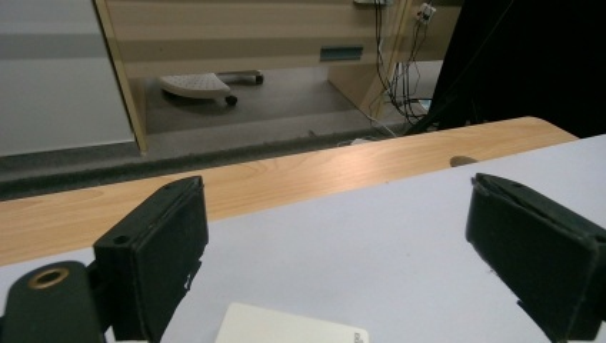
Can you tell how far the strip near (290, 329) is from the camera, in millimetres?
Answer:
176 mm.
Estimate the camera's range to pixel (470, 82). Report lengths in millimetres.
Answer:
1273 mm.
How far does pixel (548, 190) lie from the point of view of this shot, in millimetres?
Answer:
341 mm.
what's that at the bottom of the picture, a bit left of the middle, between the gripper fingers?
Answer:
it's a flat, off-white object with a rounded corner and some small dark print, only partly in view.
I want to know how far pixel (586, 143) is from the camera. Report lengths in millimetres.
Answer:
429 mm.
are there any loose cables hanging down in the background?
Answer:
yes, there are
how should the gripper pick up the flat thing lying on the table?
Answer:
close the fingers gently on its opposite edges, keeping low since it looks thin.
